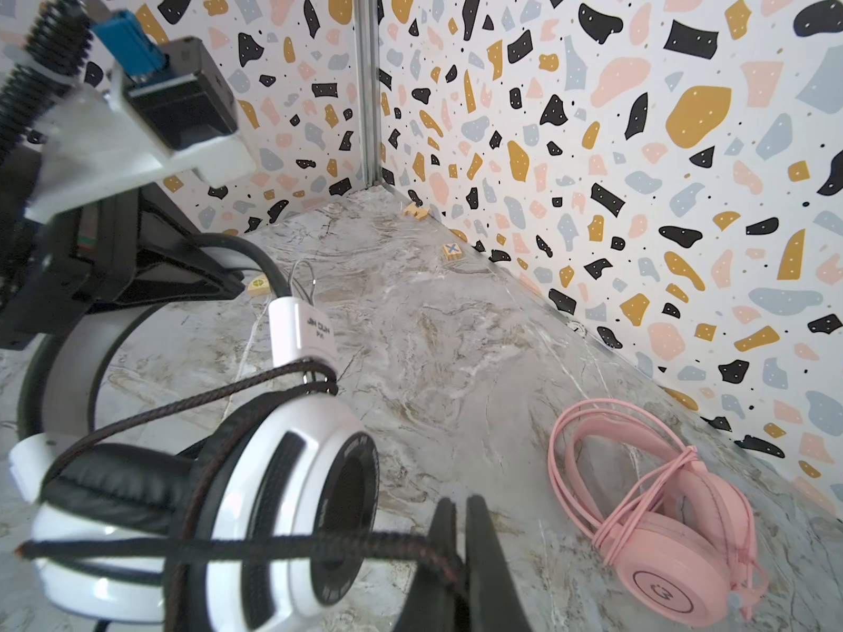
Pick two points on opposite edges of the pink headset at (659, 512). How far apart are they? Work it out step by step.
Actual span ≈ 15.3 cm
Edge pixels: (609, 564), (704, 466)
Apparent span = √((704 − 609)² + (564 − 466)²) = 136 px
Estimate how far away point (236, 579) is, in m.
0.121
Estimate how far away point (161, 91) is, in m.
0.137
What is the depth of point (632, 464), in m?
0.473
